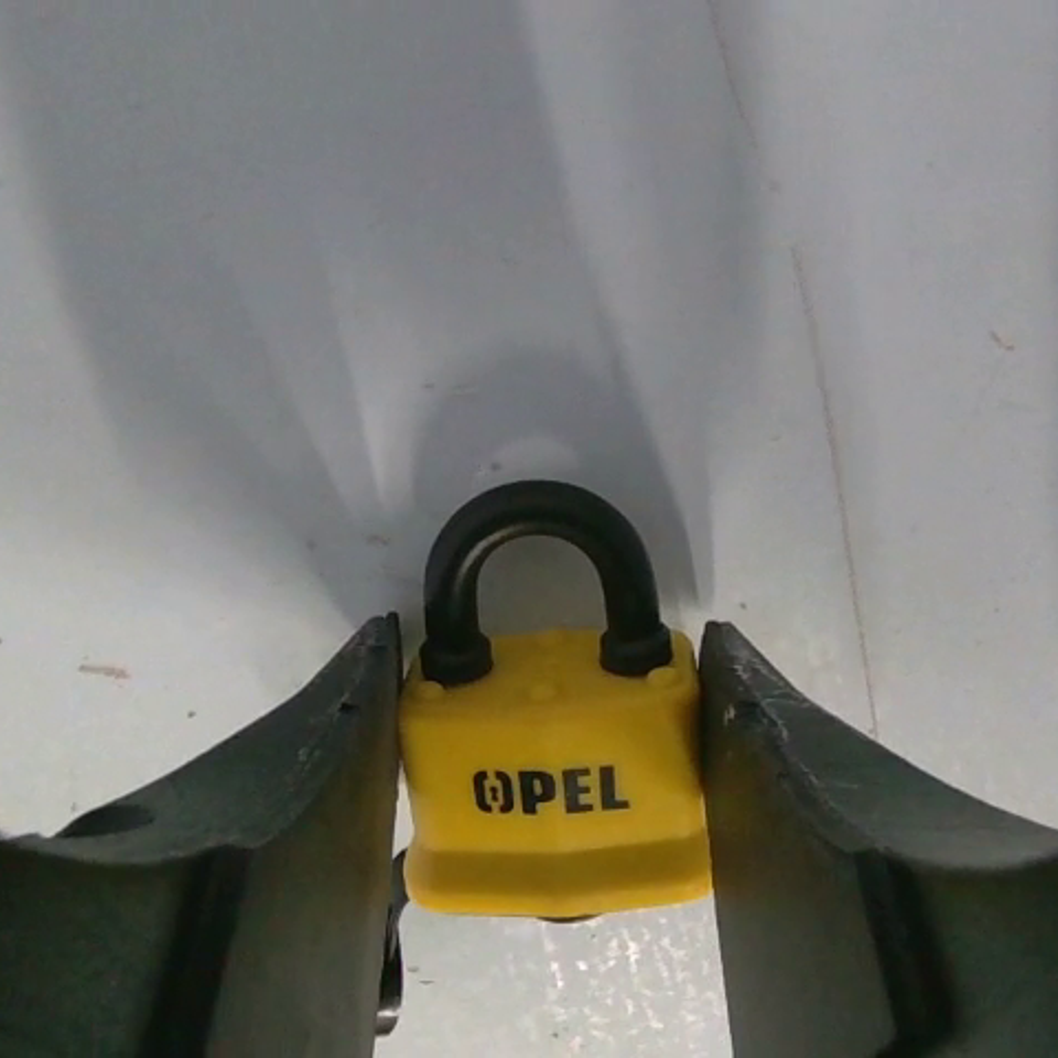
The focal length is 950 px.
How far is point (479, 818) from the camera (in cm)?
13.3
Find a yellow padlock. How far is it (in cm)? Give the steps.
Position in the image: (549, 715)
Endpoints: (540, 481), (559, 917)
Apparent span = √((559 - 540)² + (917 - 481)²) = 436 px
Real span ≈ 6.2 cm
Distance = focal length × real span / apparent span = 950 × 6.2 / 436 = 13.5 cm
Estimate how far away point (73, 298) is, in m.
0.124
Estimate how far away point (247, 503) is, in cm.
13.9
